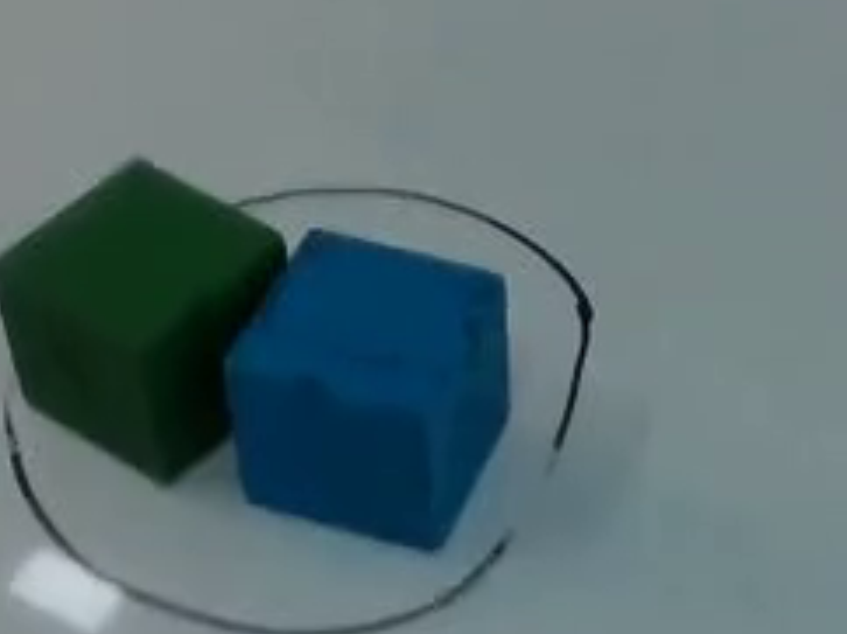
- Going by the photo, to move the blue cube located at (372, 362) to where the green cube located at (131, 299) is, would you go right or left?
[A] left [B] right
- A
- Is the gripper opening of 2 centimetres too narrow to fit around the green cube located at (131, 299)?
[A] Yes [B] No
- A
